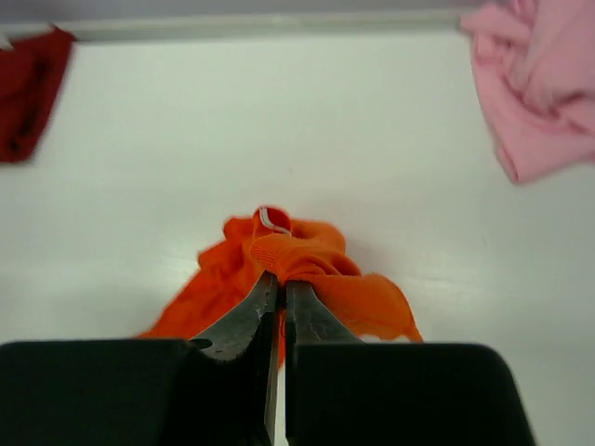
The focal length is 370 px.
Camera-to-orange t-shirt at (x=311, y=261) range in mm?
145
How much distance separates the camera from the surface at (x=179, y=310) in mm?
418
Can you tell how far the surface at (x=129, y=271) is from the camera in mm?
470
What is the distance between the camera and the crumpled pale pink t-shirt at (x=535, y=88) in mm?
385
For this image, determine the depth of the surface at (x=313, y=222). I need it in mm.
402
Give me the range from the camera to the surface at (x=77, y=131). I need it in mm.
528
